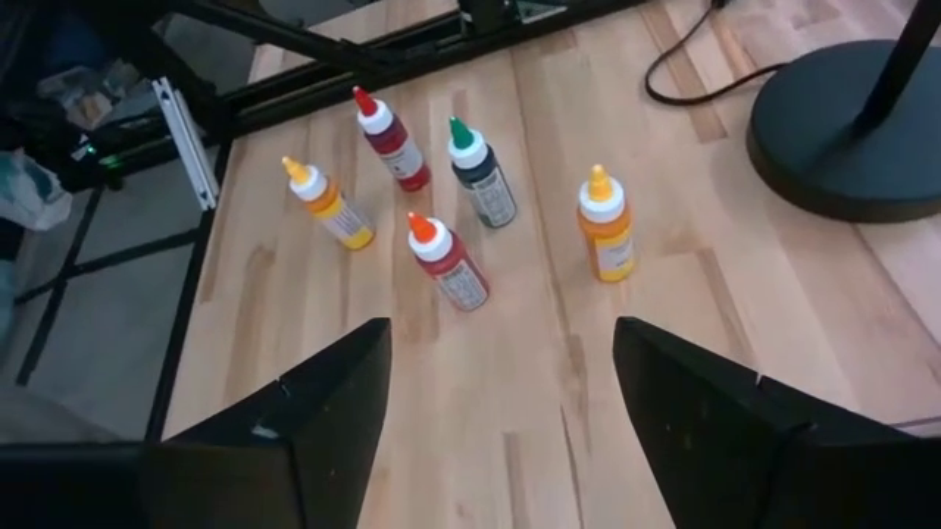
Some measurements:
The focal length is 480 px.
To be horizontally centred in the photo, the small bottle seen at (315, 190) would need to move right.
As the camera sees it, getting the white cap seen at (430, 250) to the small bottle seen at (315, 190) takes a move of 4.0 inches left, 2.0 inches up and 2.8 inches forward.
